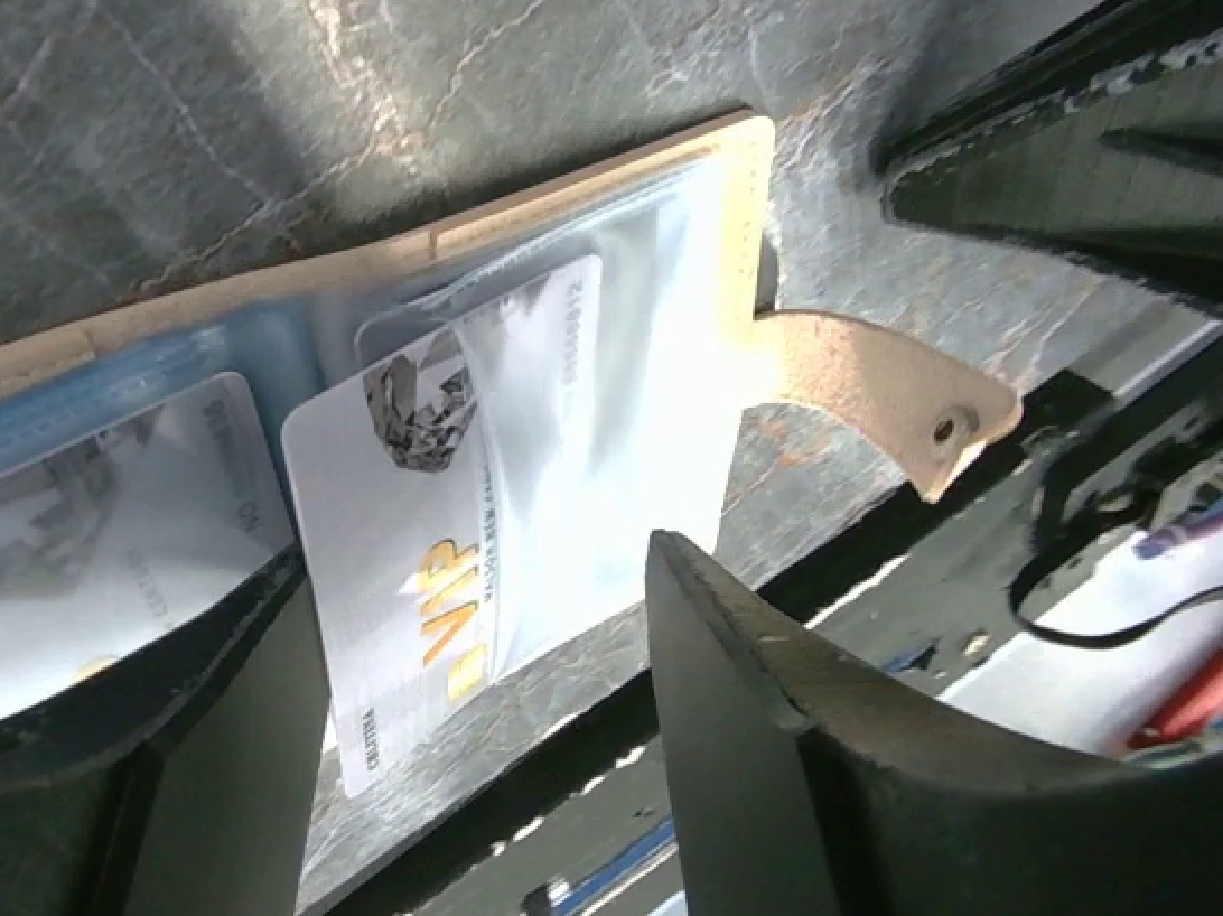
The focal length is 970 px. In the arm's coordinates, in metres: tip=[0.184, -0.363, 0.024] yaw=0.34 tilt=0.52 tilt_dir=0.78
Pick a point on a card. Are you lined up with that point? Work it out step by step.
Card: at (406, 471)
Spot straight below the gripper: (476, 531)
Error right in the picture ≈ -0.011 m
Error up in the picture ≈ 0.018 m
Picture right, in the arm's axes = (cos(yaw), sin(yaw)) = (cos(0.34), sin(0.34)) = (0.943, 0.333)
Picture up, in the arm's axes = (-sin(yaw), cos(yaw)) = (-0.333, 0.943)
Move = error right × picture right + error up × picture up = -0.011 × (0.943, 0.333) + 0.018 × (-0.333, 0.943) = (-0.016, 0.013) m
Goal = tip + move = (0.184, -0.363) + (-0.016, 0.013) = (0.168, -0.350) m
Length of the move = √((-0.016)² + 0.013²) = 0.021 m
Lined up (within 0.02 m)? 0.021 ≥ 0.02, so no
